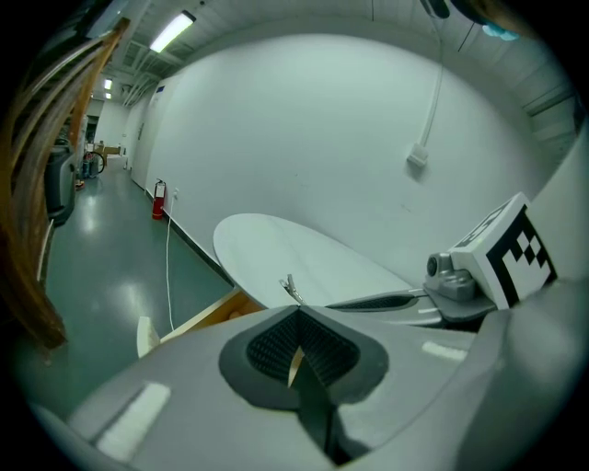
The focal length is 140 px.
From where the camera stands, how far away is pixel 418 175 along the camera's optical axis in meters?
0.509

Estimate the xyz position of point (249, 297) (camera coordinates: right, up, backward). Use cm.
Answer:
(-6.8, -8.9, -19.1)

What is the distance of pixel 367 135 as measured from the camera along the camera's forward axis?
0.553 meters

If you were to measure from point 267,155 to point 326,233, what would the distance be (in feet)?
1.898

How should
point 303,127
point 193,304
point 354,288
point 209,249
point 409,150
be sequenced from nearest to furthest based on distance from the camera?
point 354,288 < point 409,150 < point 303,127 < point 193,304 < point 209,249

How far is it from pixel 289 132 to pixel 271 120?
173mm

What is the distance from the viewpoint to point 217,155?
883 millimetres

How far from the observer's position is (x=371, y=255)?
2.180 feet

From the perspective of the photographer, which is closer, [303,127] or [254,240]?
[254,240]

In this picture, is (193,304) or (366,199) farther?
(193,304)

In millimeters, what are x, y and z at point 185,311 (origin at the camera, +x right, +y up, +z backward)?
(-708, -473, -694)

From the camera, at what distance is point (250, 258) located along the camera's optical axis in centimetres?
27.0

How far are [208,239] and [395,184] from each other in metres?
1.347

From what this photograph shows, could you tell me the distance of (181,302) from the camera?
2.399 feet

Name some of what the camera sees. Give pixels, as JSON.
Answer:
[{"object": "fire extinguisher", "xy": [157, 199]}]

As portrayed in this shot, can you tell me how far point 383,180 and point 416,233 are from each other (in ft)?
1.015

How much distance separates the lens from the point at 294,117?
65.1cm

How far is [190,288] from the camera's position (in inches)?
33.54
